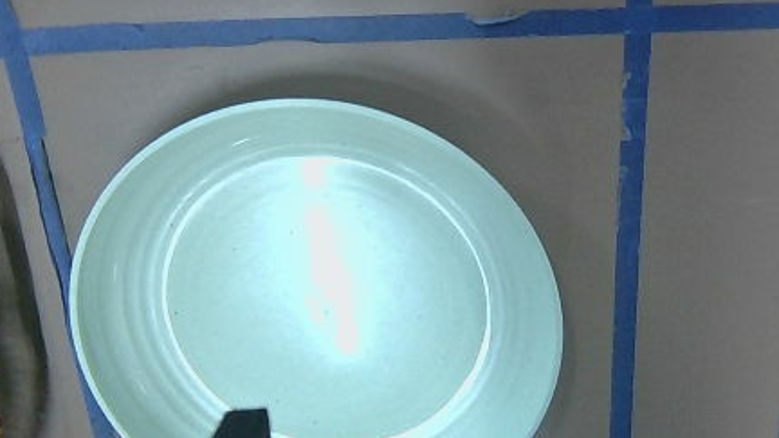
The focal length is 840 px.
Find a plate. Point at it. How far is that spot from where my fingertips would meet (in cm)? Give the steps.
Where the fingertips would meet: at (523, 426), depth ~ 15.9 cm
Plate: at (311, 260), depth ~ 34.5 cm
Forward = object depth - fingertip depth = 34.5 - 15.9 = 18.6 cm
Right of the fingertips ~ -7.4 cm
Down from the fingertips ~ -2.3 cm
Total distance = sqrt(forward**2 + right**2 + down**2) = sqrt(18.6**2 + (-7.4)**2 + (-2.3)**2) = 20.1 cm
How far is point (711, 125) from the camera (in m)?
0.325
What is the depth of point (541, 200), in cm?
33.9
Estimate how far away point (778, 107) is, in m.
0.321
